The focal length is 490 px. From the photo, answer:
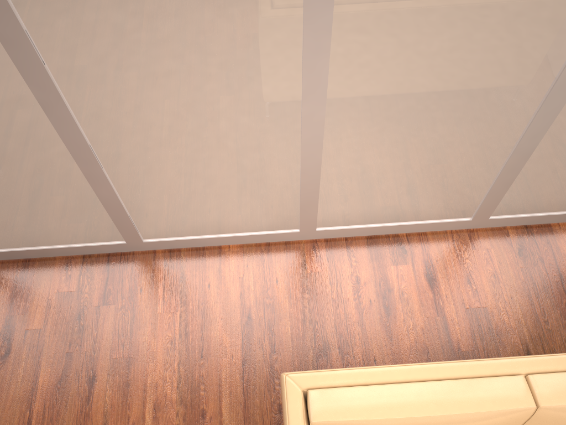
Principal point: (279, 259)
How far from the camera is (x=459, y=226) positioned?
2934 mm

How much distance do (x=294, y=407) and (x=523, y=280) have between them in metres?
1.78

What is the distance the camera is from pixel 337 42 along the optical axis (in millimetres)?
1730

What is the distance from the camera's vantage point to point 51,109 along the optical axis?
1.92 meters

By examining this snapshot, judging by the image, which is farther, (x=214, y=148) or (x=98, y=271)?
(x=98, y=271)

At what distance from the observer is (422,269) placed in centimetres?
288

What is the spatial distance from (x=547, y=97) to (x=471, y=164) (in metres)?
0.47

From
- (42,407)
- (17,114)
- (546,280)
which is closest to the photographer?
(17,114)

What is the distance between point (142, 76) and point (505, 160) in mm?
1734

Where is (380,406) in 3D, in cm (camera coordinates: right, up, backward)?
(35, -52, -172)

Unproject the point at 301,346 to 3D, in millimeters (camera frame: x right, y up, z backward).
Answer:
(121, -476, -2682)

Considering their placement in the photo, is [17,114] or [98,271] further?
[98,271]

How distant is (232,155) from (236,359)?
1.10 m

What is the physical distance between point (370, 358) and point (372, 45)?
5.20 ft

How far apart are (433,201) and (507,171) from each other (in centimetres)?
40

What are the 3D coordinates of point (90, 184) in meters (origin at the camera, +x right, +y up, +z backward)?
(-0.91, 0.37, -2.35)

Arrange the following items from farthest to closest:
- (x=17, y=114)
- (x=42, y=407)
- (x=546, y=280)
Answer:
(x=546, y=280), (x=42, y=407), (x=17, y=114)

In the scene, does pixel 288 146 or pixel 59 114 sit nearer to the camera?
pixel 59 114

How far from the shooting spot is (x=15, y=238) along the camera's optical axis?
2.75 meters

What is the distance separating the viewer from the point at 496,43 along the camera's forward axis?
1.77 metres

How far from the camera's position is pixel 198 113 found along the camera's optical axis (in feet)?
6.53

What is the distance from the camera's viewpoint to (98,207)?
8.32ft

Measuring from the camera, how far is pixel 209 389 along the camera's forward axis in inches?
102
